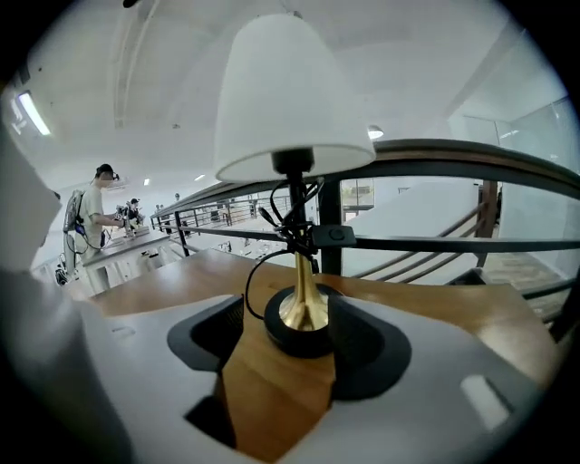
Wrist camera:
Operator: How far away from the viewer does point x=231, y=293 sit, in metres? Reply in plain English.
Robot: Along the camera's viewing axis, point x=231, y=293 is 0.270 metres out.
